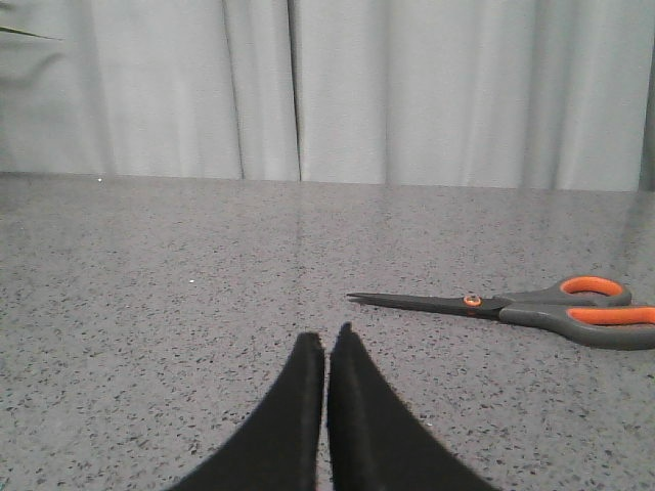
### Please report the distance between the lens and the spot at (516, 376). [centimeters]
approx. 26.7 centimeters

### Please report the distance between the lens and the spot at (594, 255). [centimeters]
approx. 42.0 centimeters

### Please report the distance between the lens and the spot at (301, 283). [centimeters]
approx. 36.2 centimeters

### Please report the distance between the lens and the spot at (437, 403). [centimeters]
approx. 24.6 centimeters

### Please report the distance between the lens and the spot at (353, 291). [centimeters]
approx. 35.2 centimeters

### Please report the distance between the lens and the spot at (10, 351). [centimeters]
approx. 28.3 centimeters

